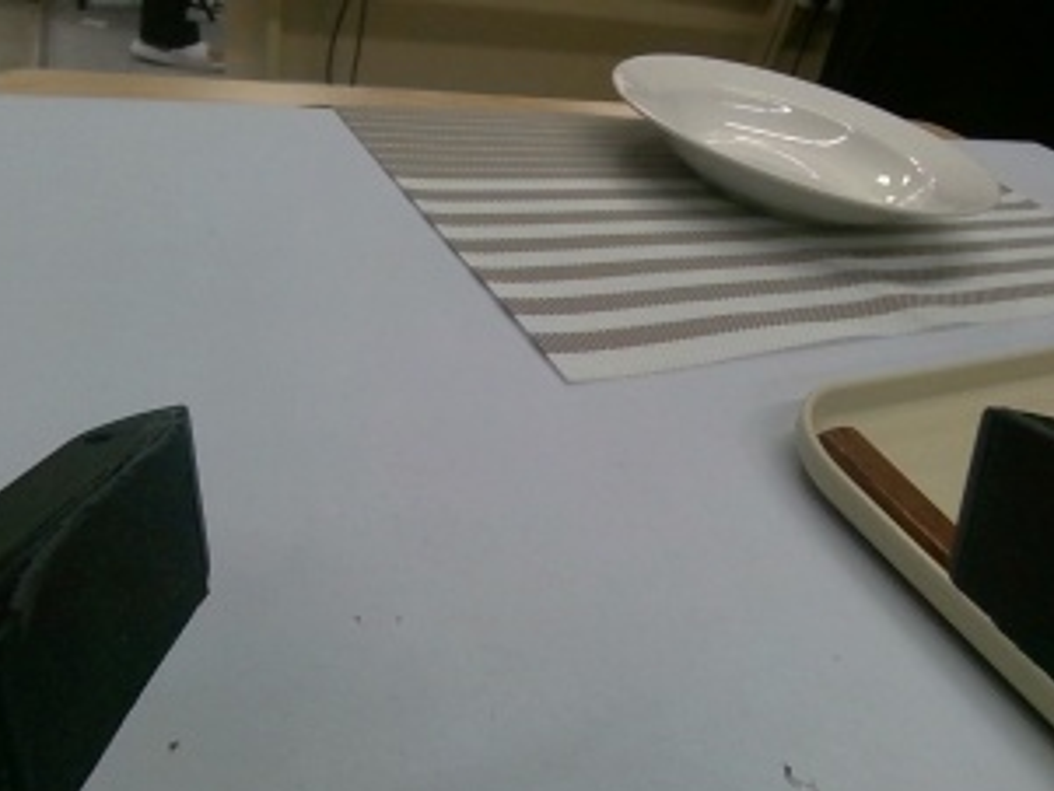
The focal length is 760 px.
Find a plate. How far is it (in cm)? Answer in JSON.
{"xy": [807, 141], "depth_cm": 47.2}
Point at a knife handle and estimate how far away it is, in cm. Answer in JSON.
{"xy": [884, 491], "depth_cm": 20.7}
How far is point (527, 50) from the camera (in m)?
1.655
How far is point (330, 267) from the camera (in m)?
0.268
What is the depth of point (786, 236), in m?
0.376
